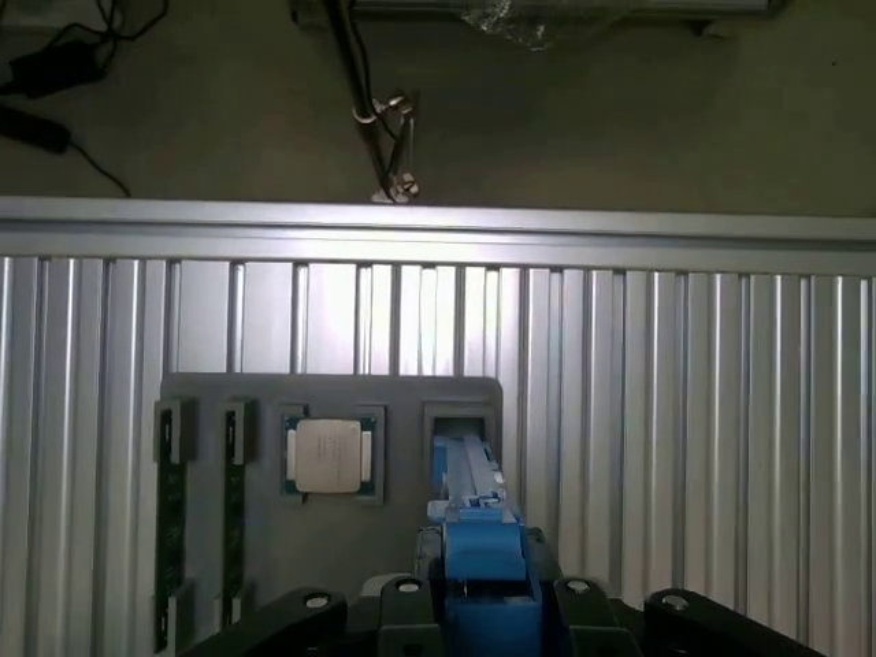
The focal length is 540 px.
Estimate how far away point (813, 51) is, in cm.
121.5
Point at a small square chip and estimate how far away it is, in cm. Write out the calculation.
Position in the image: (330, 456)
Edges: (285, 455), (371, 455)
Span in pixels = 371 − 285 = 86 px
Actual span ≈ 4.9 cm
Distance from the camera = focal length × actual span ÷ span in pixels = 540 × 4.9 ÷ 86 = 30.8 cm
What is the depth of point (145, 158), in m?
1.145
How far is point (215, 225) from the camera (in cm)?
33.1
